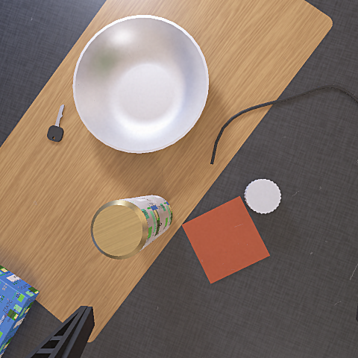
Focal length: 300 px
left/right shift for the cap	right 7cm
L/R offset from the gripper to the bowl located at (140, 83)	left 8cm
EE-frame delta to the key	left 20cm, up 4cm and forward 33cm
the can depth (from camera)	27cm
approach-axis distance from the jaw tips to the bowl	33cm
